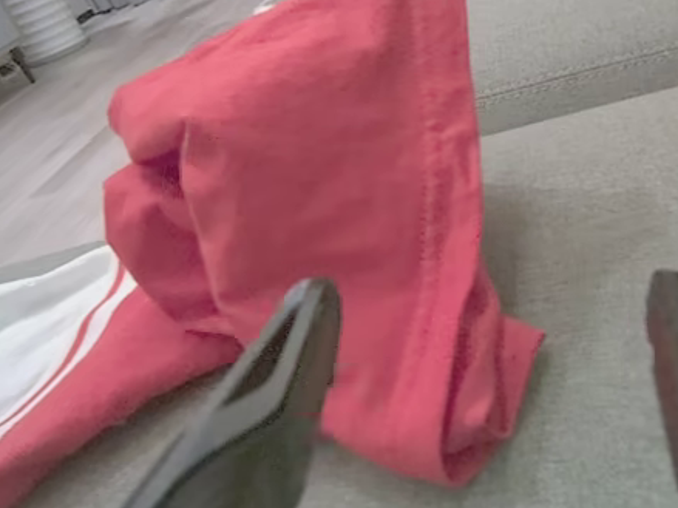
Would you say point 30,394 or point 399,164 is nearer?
point 399,164

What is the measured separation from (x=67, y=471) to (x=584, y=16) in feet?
1.42

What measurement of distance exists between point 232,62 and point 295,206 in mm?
50

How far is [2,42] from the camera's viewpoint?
9.596 ft

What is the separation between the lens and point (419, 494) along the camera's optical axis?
0.608ft

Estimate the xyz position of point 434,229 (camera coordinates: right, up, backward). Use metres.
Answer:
(0.027, 0.007, -0.210)

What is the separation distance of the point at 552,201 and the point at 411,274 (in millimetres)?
94

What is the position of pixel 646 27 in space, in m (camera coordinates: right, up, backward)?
(0.204, 0.153, -0.480)

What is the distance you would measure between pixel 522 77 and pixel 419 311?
353 mm

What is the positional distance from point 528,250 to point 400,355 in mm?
80

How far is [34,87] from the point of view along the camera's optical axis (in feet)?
9.77

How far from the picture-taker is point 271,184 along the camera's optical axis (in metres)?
0.21

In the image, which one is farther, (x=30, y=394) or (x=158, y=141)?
(x=30, y=394)

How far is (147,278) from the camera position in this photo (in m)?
0.25

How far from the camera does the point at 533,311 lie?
224 millimetres

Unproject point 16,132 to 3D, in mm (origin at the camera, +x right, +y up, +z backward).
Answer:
(-948, 367, -2477)

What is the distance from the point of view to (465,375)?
0.599 feet

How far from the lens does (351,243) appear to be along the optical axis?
21.0cm

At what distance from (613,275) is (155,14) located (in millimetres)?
3452

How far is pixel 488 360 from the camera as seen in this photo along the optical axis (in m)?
0.19
